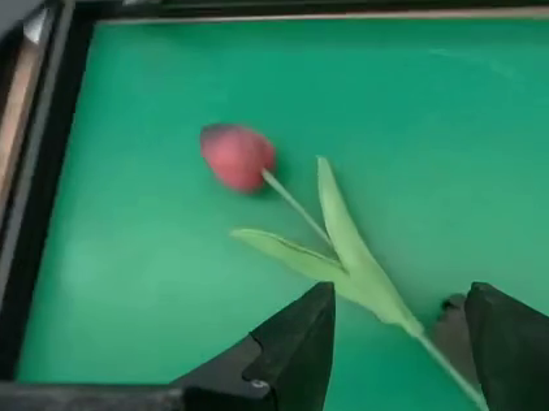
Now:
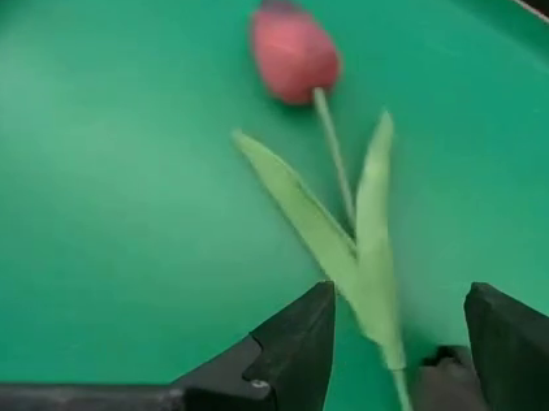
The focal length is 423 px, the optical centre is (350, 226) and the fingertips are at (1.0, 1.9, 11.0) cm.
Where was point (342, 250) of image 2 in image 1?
[336, 271]
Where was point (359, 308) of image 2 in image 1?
[366, 303]
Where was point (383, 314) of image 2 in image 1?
[390, 302]
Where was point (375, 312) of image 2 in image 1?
[382, 303]
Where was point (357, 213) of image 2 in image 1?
[332, 241]
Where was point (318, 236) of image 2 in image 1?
[316, 270]
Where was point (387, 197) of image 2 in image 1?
[349, 217]
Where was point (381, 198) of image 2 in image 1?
[344, 220]
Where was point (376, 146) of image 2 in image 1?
[322, 185]
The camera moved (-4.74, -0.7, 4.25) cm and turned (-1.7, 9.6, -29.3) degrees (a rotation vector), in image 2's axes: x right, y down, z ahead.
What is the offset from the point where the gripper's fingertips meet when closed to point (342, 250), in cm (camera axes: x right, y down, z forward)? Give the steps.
Match in image 1: (336, 271)
Lens distortion: small
With the camera's turn undone = (336, 271) rotated by (1.7, -9.6, 29.3) degrees = (249, 229)
Disparity in x = 249 - 342 = -93 px
Pixels from centre = 249 - 350 = -101 px
Depth = (focal length * move right - pixels from centre * move ahead) / disparity = (423 * (-4.74) - (-101) * 4.25) / (-93) = (-2005.02 - (-429.25)) / (-93) = -1575.77 / (-93) = 16.9 cm
Right of the camera = (x - centre x) * depth / focal length = (342 - 350) * 16.9 / 423 = -0.3 cm
Down from the camera = (y - centre y) * depth / focal length = (250 - 226) * 16.9 / 423 = 1.0 cm
Offset = (right, down, depth) - fingertips = (-0.3, 1.0, 16.9) - (1.0, 1.9, 11.0) = (-1.3, -0.9, 5.9) cm
Between the fingers? no
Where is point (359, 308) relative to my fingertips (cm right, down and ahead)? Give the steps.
Match in image 1: (366, 303)
Lens distortion: small
With the camera's turn undone = (366, 303) rotated by (1.7, -9.6, 29.3) degrees = (261, 272)
Disparity in x = 261 - 359 = -98 px
Pixels from centre = 261 - 350 = -89 px
Depth = (focal length * move right - pixels from centre * move ahead) / disparity = (423 * (-4.74) - (-89) * 4.25) / (-98) = (-2005.02 - (-378.25)) / (-98) = -1626.77 / (-98) = 16.6 cm
Right of the camera = (x - centre x) * depth / focal length = (359 - 350) * 16.6 / 423 = 0.4 cm
Down from the camera = (y - centre y) * depth / focal length = (308 - 226) * 16.6 / 423 = 3.2 cm
Offset = (right, down, depth) - fingertips = (0.4, 3.2, 16.6) - (1.0, 1.9, 11.0) = (-0.6, 1.3, 5.6) cm
Between the fingers? no
